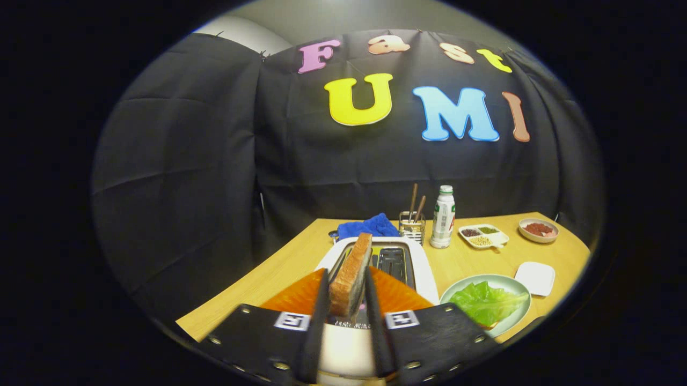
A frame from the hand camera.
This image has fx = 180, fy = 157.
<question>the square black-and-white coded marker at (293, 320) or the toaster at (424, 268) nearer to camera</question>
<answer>The square black-and-white coded marker.</answer>
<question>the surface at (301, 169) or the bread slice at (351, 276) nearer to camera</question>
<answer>The bread slice at (351, 276).</answer>
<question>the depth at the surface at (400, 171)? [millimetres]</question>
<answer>I'd estimate 682 mm.</answer>
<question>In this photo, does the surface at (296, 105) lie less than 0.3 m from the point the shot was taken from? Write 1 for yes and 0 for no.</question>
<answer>0</answer>
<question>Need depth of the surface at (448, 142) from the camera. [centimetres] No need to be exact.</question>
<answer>Looks like 59 cm.</answer>
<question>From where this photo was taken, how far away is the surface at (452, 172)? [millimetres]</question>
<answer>I'd say 619 mm.</answer>
